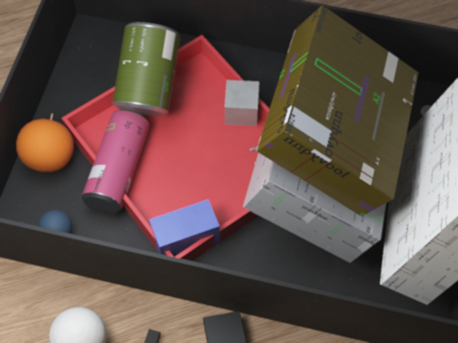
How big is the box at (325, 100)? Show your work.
Physical size ≈ 16.8 cm
Edges: (281, 73), (403, 149)
Size in the image = sqrt((403 - 281)^2 + (149 - 73)^2) = 144 px
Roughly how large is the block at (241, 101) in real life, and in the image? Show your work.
Physical size ≈ 5.9 cm
Edges: (240, 124), (242, 81)
Size in the image = sqrt((242 - 240)^2 + (124 - 81)^2) = 43 px
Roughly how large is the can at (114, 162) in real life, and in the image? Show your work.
Physical size ≈ 14.0 cm
Edges: (98, 212), (132, 111)
Size in the image = sqrt((132 - 98)^2 + (212 - 111)^2) = 107 px
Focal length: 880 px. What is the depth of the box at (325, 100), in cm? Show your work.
Distance = focal length * physical size / size in the image = 880 * 16.8 / 144 = 102.7 cm
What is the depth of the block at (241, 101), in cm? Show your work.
Distance = focal length * physical size / size in the image = 880 * 5.9 / 43 = 120.7 cm
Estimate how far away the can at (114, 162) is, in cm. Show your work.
Distance = focal length * physical size / size in the image = 880 * 14.0 / 107 = 115.1 cm
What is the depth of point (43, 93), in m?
1.23
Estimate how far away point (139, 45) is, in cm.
112.0
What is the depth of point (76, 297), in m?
1.09
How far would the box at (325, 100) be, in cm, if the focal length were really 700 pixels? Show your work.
Distance = focal length * physical size / size in the image = 700 * 16.8 / 144 = 81.7 cm
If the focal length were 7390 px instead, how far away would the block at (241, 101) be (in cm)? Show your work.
Distance = focal length * physical size / size in the image = 7390 * 5.9 / 43 = 1014.0 cm
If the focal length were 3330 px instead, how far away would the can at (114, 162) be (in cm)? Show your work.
Distance = focal length * physical size / size in the image = 3330 * 14.0 / 107 = 435.7 cm
